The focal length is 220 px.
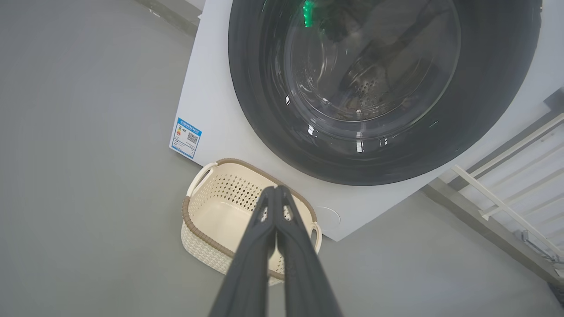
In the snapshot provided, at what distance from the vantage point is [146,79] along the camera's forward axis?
70.8 centimetres

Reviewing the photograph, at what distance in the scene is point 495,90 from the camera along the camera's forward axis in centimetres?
31.8

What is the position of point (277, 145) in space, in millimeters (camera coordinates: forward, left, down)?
(454, 10, -18)

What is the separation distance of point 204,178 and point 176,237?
14.4 cm

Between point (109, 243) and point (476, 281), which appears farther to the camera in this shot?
point (476, 281)

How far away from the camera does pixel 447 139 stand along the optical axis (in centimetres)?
37.4

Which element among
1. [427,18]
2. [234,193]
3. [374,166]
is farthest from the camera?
[234,193]

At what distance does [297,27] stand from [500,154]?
157.7 centimetres

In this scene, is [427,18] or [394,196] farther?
[394,196]

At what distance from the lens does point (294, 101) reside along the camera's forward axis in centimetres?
44.0

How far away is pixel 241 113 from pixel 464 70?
1.327ft

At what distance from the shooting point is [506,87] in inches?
12.20

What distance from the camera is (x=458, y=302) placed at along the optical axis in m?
0.78

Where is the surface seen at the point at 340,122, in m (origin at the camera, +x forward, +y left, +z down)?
(0.456, -0.122, -0.068)

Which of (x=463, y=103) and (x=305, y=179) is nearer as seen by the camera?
(x=463, y=103)

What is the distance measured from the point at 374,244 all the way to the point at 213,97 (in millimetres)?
720

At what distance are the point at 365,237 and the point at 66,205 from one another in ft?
2.71

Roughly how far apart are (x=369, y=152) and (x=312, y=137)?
0.388 feet

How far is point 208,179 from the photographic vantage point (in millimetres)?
471

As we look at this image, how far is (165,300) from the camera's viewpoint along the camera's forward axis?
1.229ft

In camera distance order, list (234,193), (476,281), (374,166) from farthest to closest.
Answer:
(476,281) > (234,193) > (374,166)

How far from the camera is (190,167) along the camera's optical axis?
0.60 metres

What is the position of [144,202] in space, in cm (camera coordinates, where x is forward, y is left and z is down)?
(47.5, 30.8, 10.6)
